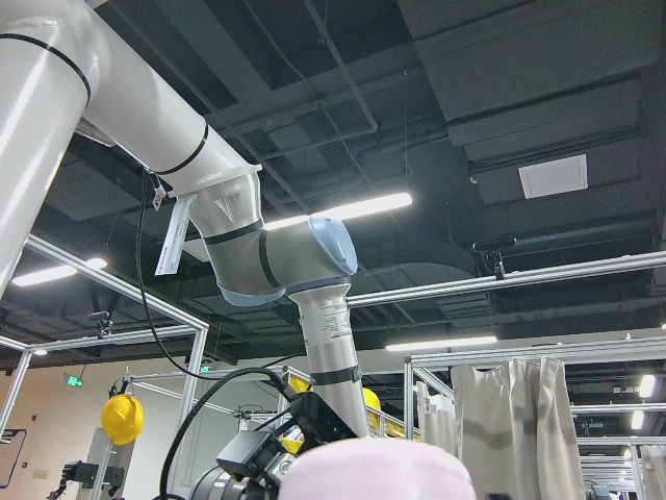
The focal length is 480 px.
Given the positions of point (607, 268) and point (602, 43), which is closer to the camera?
point (607, 268)

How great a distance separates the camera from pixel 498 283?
140.7 centimetres

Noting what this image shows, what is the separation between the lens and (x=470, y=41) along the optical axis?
2.754 meters

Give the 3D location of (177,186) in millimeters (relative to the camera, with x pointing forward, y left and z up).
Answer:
(787, 256, 100)

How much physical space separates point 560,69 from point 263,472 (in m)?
3.139

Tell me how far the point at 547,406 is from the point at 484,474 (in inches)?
13.49

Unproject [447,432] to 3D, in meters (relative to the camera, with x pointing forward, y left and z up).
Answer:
(2.194, -0.518, -0.840)

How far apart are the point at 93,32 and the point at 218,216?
1.050 ft

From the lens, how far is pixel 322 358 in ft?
2.566

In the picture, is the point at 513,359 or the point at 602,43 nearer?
the point at 513,359

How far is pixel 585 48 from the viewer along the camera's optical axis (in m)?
2.773

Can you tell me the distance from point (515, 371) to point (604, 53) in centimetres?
207.6

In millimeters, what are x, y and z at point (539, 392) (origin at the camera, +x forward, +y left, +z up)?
(1745, -745, -522)

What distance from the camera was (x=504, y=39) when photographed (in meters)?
2.734

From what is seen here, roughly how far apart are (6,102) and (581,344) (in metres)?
1.897

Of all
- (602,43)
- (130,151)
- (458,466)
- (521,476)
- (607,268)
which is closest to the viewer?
(458,466)

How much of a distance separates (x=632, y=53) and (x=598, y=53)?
0.614ft

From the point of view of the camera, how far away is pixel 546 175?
419.3 centimetres

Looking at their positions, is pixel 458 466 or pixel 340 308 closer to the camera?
pixel 458 466

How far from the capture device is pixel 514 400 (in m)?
1.761

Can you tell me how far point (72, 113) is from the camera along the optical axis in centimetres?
57.7

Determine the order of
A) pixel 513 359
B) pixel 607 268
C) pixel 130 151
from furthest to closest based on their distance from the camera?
1. pixel 513 359
2. pixel 607 268
3. pixel 130 151

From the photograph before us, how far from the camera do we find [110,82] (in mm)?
636
